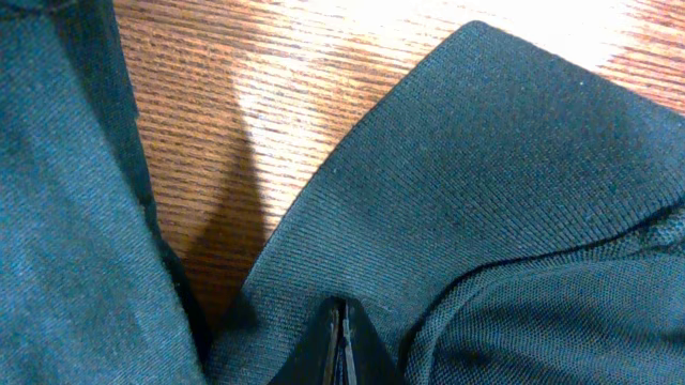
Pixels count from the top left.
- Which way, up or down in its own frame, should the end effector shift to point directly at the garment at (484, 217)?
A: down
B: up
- B
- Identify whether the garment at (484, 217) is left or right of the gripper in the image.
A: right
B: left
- A
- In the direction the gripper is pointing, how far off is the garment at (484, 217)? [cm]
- 0.9 cm
